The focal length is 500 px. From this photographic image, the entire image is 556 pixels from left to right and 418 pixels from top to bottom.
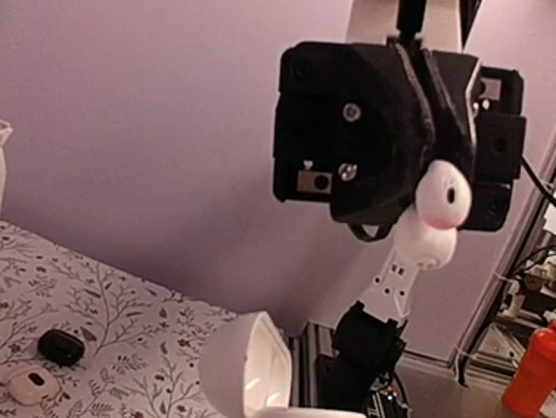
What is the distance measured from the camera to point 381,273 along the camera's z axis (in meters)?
0.60

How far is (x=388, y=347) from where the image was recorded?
1.926 feet

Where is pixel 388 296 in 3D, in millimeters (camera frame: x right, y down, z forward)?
(132, 105, 588)

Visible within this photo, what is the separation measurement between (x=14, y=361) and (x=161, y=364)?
0.19 m

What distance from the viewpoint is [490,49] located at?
2.443 ft

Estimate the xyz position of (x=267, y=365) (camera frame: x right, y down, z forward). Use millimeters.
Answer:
(-2, 32, 99)

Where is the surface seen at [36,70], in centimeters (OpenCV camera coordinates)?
(-42.7, -24.1, 79.6)

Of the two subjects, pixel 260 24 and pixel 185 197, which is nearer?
pixel 260 24

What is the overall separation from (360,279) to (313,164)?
2.195 ft

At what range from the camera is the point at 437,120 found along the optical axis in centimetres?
12.9

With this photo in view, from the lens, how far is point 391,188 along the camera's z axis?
13.1cm

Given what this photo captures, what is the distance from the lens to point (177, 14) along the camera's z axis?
0.76 meters

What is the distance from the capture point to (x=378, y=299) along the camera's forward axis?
0.59 m

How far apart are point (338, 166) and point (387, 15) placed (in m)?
0.07

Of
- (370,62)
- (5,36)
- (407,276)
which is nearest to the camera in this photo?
(370,62)

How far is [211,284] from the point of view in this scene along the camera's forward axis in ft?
2.83

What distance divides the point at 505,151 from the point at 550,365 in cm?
71.2

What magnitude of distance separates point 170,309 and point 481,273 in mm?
528

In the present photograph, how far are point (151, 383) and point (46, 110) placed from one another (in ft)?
1.70

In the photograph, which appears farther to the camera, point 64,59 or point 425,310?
point 425,310

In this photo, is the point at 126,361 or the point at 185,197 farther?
the point at 185,197

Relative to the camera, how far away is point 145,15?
0.77 m

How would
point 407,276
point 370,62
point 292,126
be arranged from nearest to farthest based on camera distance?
1. point 370,62
2. point 292,126
3. point 407,276
